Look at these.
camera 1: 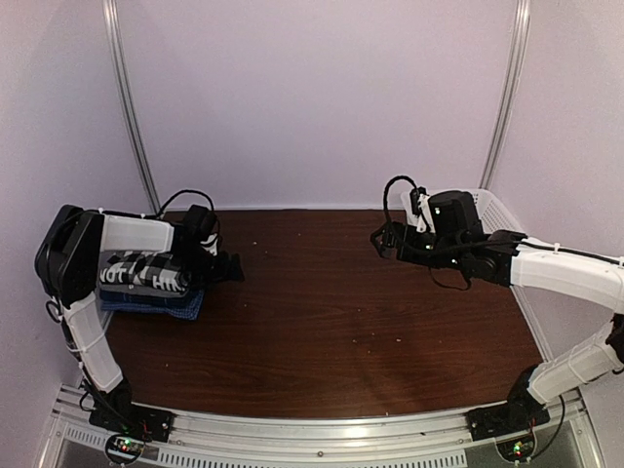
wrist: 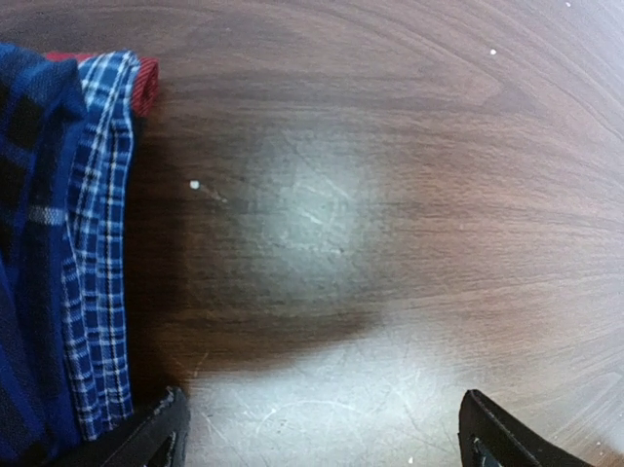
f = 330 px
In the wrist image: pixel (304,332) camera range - 0.110 m
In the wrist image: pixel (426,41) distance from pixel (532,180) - 0.083 m
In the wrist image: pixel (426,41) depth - 0.113 m
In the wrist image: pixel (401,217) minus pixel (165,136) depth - 0.025 m
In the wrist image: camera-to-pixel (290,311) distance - 0.108 m
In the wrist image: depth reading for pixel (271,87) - 0.099 m
